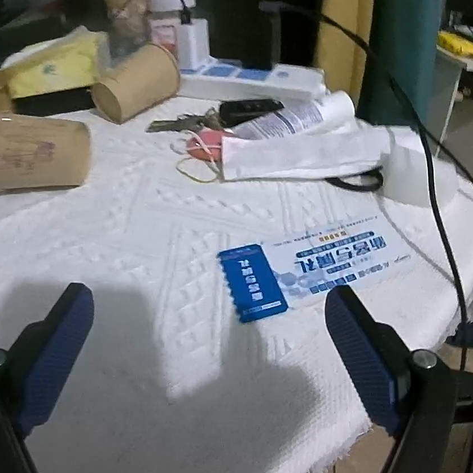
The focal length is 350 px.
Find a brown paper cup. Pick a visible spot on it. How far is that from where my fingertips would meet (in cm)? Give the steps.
Where the fingertips would meet: at (209, 288), depth ~ 12.9 cm
Brown paper cup: at (147, 78), depth ~ 35.7 cm
Ahead = object depth - fingertip depth = 35.7 - 12.9 = 22.8 cm
Right of the fingertips ~ -6.5 cm
Down from the fingertips ~ -16.0 cm
Distance = sqrt(ahead**2 + right**2 + down**2) = sqrt(22.8**2 + (-6.5)**2 + (-16.0)**2) = 28.6 cm
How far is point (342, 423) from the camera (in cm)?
13.0
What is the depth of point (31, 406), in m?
0.062
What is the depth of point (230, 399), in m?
0.146
